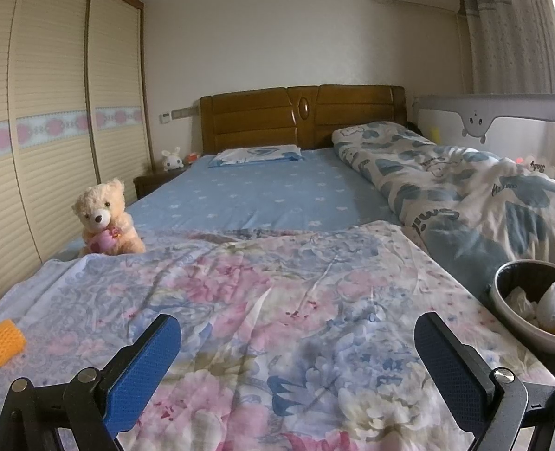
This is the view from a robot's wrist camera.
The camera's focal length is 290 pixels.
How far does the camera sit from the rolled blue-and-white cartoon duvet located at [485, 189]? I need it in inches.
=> Maybe 24.3 inches.
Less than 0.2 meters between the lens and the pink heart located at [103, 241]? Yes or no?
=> No.
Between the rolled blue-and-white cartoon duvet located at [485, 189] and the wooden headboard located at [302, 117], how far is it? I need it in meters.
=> I'd say 1.889 meters.
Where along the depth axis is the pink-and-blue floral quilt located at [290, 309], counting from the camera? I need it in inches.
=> Maybe 13.8 inches.
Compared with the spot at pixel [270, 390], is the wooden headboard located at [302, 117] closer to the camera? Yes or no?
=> No.
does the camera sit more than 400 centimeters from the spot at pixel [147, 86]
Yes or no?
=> No.
